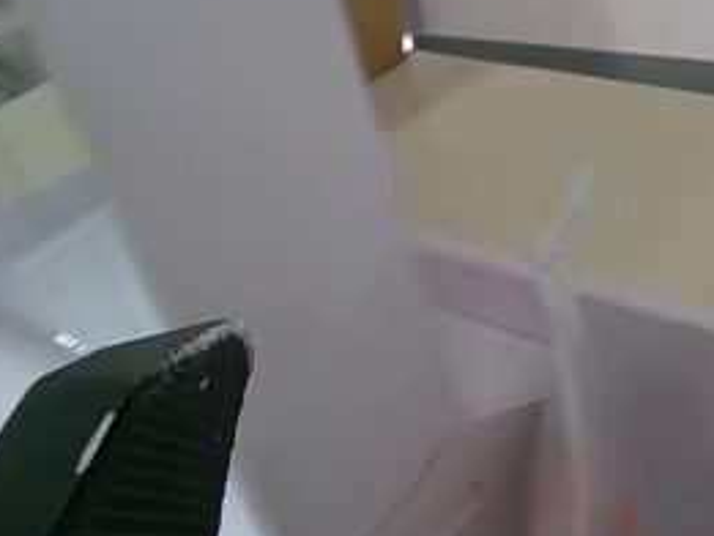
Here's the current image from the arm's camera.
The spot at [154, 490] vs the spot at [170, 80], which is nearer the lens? spot at [154, 490]
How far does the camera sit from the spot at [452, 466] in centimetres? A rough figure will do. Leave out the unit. 17
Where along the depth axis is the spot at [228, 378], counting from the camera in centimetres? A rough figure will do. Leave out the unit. 10
